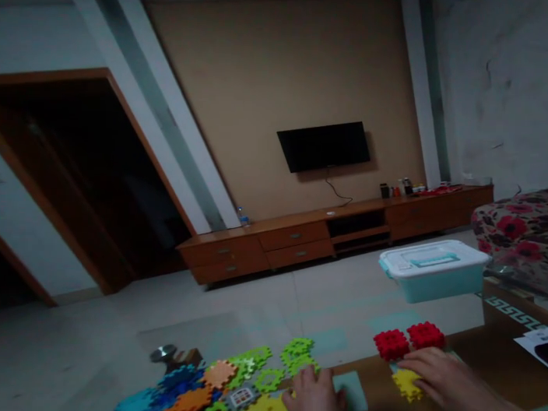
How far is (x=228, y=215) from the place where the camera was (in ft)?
7.715

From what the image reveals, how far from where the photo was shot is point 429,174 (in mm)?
2261

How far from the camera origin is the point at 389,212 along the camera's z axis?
1.854m

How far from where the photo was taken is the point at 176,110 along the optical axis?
2.084 m

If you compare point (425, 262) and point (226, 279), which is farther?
point (226, 279)

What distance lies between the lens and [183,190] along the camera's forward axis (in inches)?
89.51

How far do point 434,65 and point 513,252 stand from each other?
7.202 feet

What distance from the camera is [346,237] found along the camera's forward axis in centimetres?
190.9

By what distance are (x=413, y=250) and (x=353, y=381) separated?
0.436 metres

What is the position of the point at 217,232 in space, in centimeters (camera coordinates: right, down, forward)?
(-48.5, 34.0, 244.3)

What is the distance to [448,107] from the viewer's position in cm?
205.8

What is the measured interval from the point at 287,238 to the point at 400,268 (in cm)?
139.9

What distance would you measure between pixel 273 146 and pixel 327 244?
1.156m

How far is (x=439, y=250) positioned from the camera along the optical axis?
22.71 inches

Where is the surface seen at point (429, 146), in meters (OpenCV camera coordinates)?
(1.525, -0.796, 2.252)

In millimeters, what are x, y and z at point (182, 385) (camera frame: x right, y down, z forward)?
(-172, 455, 483)

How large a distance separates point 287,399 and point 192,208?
2.114m

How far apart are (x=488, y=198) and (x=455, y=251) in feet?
6.787

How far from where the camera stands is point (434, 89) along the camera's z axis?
81.37 inches
